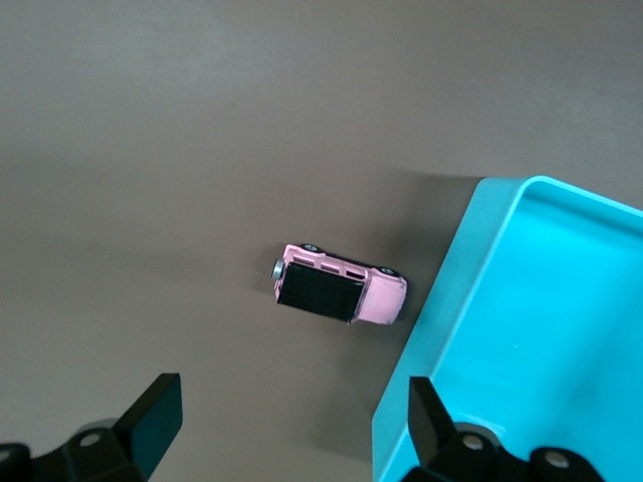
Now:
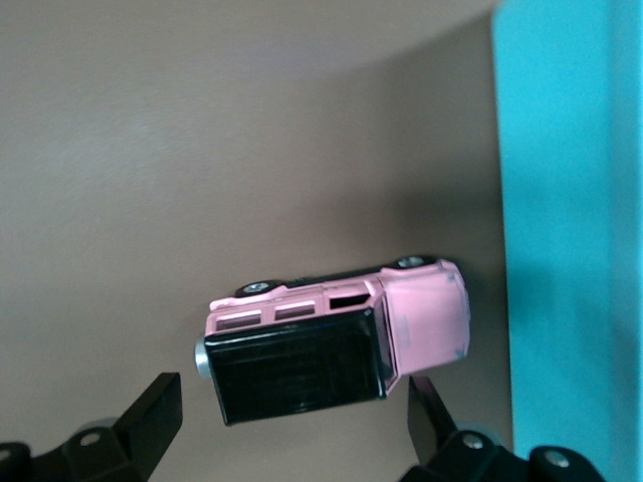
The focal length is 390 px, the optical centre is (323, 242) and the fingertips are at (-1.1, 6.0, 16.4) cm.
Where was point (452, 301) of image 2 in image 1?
[397, 297]
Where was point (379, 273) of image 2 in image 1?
[370, 269]
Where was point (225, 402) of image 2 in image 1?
[284, 295]
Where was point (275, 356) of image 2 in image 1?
[315, 283]
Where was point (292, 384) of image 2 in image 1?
[315, 298]
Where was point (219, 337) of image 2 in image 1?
[295, 266]
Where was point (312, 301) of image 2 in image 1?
[338, 267]
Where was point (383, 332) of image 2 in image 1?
[362, 295]
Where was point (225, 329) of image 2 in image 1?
[298, 262]
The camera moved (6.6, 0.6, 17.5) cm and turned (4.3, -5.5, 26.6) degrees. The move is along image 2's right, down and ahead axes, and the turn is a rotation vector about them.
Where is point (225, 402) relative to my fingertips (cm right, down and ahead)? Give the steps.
Match in image 1: (284, 295)
Lens distortion: small
Corrected for the turn = (284, 295) rotated by (-4.3, 5.5, -26.6) degrees = (355, 328)
Parallax in x = 355 − 225 = 130 px
Pixels from centre = 355 − 323 = 32 px
Depth = (focal length × move right − pixels from centre × move ahead) ÷ parallax = (390 × 6.6 − 32 × 17.5) ÷ 130 = (2574 − 560) ÷ 130 = 2014 ÷ 130 = 15.5 cm
Right of the camera = (x − centre x) × depth ÷ focal length = (225 − 323) × 15.5 ÷ 390 = -3.9 cm
Down from the camera = (y − centre y) × depth ÷ focal length = (402 − 242) × 15.5 ÷ 390 = 6.4 cm
Offset = (right, down, depth) − fingertips = (-3.9, 6.4, 15.5) − (-1.1, 6.0, 16.4) = (-2.8, 0.4, -0.9) cm
Between the fingers? maybe
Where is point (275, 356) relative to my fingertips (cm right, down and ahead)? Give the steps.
Match in image 1: (315, 283)
Lens distortion: small
Corrected for the turn = (315, 283) rotated by (-4.3, 5.5, -26.6) degrees = (378, 303)
Parallax in x = 378 − 275 = 103 px
Pixels from centre = 378 − 323 = 55 px
Depth = (focal length × move right − pixels from centre × move ahead) ÷ parallax = (390 × 6.6 − 55 × 17.5) ÷ 103 = (2574 − 962.5) ÷ 103 = 1611.5 ÷ 103 = 15.6 cm
Right of the camera = (x − centre x) × depth ÷ focal length = (275 − 323) × 15.6 ÷ 390 = -1.9 cm
Down from the camera = (y − centre y) × depth ÷ focal length = (356 − 242) × 15.6 ÷ 390 = 4.6 cm
Offset = (right, down, depth) − fingertips = (-1.9, 4.6, 15.6) − (-1.1, 6.0, 16.4) = (-0.8, -1.4, -0.8) cm
Between the fingers? maybe
